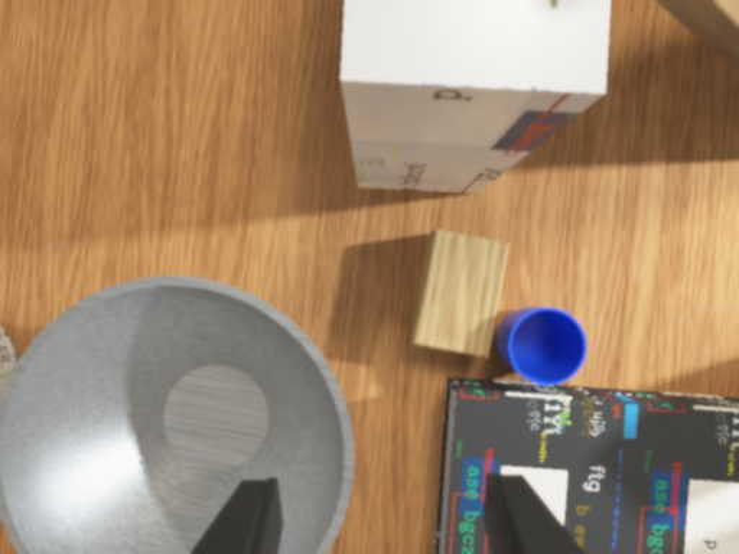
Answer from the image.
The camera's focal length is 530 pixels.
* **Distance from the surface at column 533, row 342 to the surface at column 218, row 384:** 14.7cm
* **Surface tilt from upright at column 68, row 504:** 33°
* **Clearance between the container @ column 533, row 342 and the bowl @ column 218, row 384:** 7.2cm
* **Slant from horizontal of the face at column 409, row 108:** 90°
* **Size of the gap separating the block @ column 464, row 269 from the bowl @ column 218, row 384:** 4.4cm
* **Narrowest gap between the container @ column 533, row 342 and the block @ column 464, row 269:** 0.5cm
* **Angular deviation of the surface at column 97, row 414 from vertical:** 38°
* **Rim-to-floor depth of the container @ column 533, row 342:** 2.9cm
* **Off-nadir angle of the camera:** 0°
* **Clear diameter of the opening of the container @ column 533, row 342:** 3.0cm
